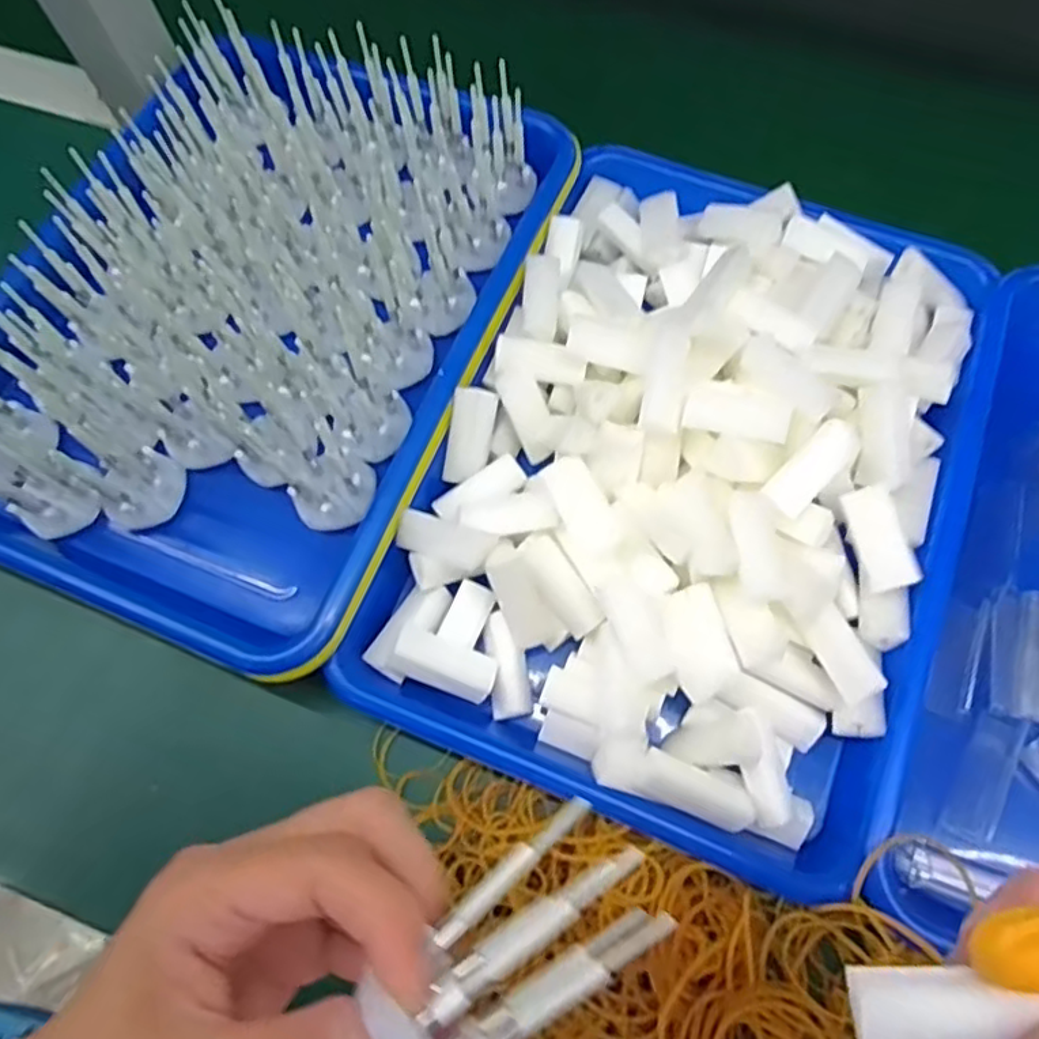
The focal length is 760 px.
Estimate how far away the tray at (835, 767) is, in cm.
36.0
